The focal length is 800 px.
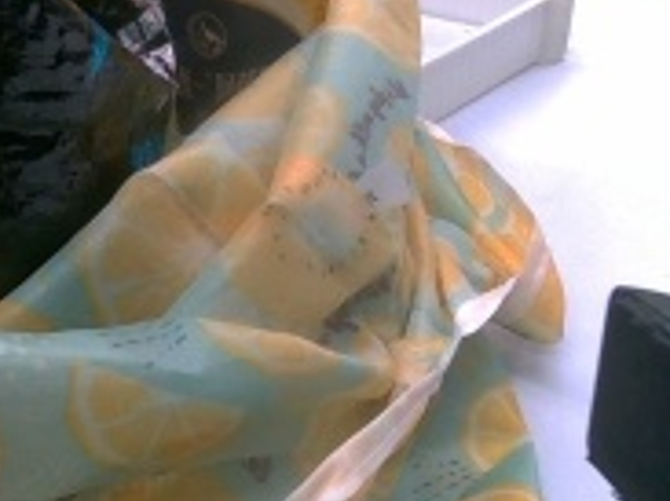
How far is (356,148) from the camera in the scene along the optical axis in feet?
0.547

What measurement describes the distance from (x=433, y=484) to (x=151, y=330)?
0.305ft

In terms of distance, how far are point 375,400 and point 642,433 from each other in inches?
2.72

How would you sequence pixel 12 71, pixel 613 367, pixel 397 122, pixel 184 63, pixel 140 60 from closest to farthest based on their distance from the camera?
pixel 613 367 < pixel 12 71 < pixel 140 60 < pixel 397 122 < pixel 184 63

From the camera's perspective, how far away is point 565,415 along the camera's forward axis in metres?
0.233

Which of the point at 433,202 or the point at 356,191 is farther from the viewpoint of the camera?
the point at 433,202

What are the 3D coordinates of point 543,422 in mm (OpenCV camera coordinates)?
(57, 48, 231)

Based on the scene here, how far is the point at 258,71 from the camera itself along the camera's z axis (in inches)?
8.82

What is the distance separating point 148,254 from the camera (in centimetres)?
14.5

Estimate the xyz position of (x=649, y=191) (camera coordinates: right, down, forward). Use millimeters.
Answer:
(119, -22, 327)

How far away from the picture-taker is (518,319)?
224 millimetres

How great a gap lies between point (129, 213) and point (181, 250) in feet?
0.039

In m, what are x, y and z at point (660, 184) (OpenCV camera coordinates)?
(0.124, -0.025, 0.332)

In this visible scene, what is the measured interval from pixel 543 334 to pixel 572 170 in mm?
129

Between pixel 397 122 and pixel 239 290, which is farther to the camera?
pixel 397 122

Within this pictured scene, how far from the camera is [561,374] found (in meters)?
0.247

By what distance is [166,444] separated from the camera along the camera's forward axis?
13.1cm

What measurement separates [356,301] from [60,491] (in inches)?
2.72

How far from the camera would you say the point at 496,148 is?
36.1cm

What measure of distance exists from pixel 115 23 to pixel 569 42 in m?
0.351

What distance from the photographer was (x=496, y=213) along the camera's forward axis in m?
0.239

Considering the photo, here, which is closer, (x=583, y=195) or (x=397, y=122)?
(x=397, y=122)

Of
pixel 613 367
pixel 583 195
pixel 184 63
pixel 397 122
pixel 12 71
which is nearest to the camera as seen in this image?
pixel 613 367
